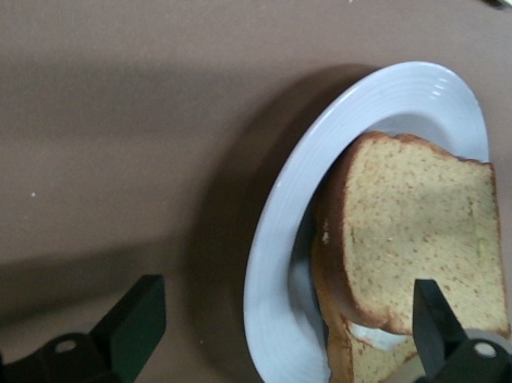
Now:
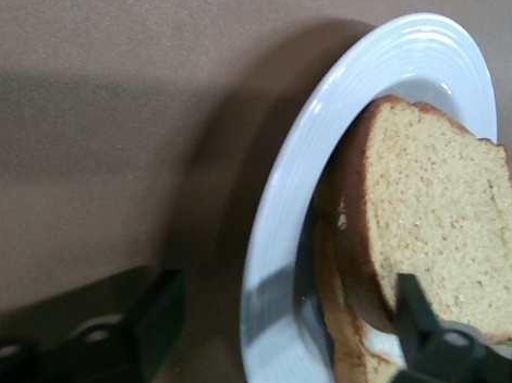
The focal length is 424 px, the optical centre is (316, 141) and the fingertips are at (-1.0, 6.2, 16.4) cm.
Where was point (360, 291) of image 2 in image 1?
[337, 292]
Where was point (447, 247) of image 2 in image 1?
[417, 258]
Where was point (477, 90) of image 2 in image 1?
[465, 116]
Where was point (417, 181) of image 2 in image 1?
[393, 203]
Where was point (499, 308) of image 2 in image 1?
[465, 308]
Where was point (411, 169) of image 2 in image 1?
[388, 193]
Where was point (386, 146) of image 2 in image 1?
[365, 176]
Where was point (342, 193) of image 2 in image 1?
[327, 214]
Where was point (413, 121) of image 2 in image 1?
[394, 152]
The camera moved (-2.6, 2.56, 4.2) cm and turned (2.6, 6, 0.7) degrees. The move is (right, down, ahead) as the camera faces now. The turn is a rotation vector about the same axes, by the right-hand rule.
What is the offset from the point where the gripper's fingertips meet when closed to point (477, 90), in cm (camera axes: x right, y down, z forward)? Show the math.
Same point in image 1: (465, 116)
Lens distortion: small
With the camera's turn undone = (465, 116) rotated by (-2.6, -6, -0.7) degrees = (416, 134)
Disparity in x = 416 - 477 = -61 px
Pixels from centre = 416 - 316 = 100 px
Depth = (focal length * move right - pixels from centre * move ahead) / disparity = (424 * (-2.6) - 100 * 4.2) / (-61) = (-1102.4 - 420) / (-61) = -1522.4 / (-61) = 25.0 cm
Right of the camera = (x - centre x) * depth / focal length = (477 - 316) * 25.0 / 424 = 9.5 cm
Down from the camera = (y - centre y) * depth / focal length = (90 - 141) * 25.0 / 424 = -3.0 cm
From the fingertips = (right, down, depth) - fingertips = (9.5, -3.0, 25.0) - (-1.0, 6.2, 16.4) = (10.5, -9.2, 8.6) cm
Between the fingers? no
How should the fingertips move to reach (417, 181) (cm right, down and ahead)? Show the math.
Same point in image 1: (393, 203)
Lens distortion: small
With the camera's turn undone = (393, 203) rotated by (-2.6, -6, -0.7) degrees = (349, 221)
Disparity in x = 349 - 417 = -68 px
Pixels from centre = 349 - 316 = 33 px
Depth = (focal length * move right - pixels from centre * move ahead) / disparity = (424 * (-2.6) - 33 * 4.2) / (-68) = (-1102.4 - 138.6) / (-68) = -1241 / (-68) = 18.2 cm
Right of the camera = (x - centre x) * depth / focal length = (417 - 316) * 18.2 / 424 = 4.3 cm
Down from the camera = (y - centre y) * depth / focal length = (181 - 141) * 18.2 / 424 = 1.7 cm
From the fingertips = (right, down, depth) - fingertips = (4.3, 1.7, 18.2) - (-1.0, 6.2, 16.4) = (5.3, -4.5, 1.8) cm
Between the fingers? no
